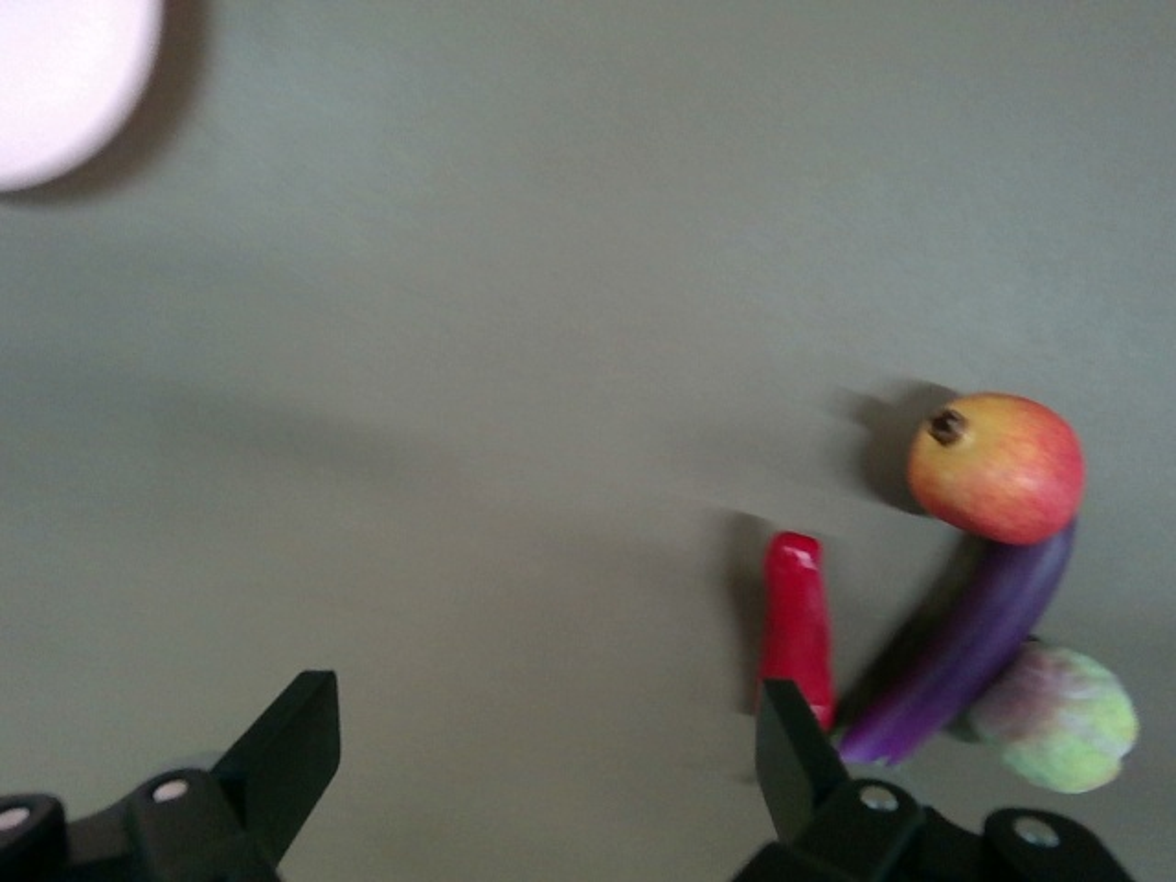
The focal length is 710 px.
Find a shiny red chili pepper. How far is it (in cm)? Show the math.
Pixel: (798, 614)
Opposite edges: (765, 632), (829, 632)
Apparent span = 829 - 765 = 64 px
Real span: about 3.3 cm
Depth = focal length * real span / apparent span = 710 * 3.3 / 64 = 36.6 cm
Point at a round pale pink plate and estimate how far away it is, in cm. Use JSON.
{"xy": [76, 56], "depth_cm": 33.5}
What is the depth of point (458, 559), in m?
0.403
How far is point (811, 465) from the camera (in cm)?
39.5
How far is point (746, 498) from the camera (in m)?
0.399
